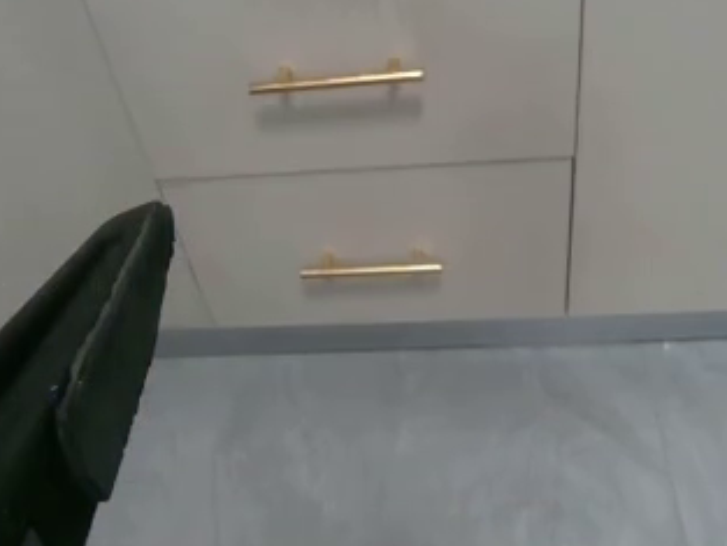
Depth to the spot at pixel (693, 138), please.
roughly 68.0 cm
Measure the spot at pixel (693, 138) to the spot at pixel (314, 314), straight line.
roughly 46.8 cm
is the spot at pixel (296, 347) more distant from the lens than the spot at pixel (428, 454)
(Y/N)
Y
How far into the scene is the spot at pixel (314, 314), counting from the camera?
roughly 91.9 cm
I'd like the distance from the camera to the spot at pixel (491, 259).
roughly 81.8 cm
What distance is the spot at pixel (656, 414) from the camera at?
roughly 86.5 cm
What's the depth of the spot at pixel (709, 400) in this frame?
roughly 86.4 cm
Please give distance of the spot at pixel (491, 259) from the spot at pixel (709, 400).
roughly 31.4 cm
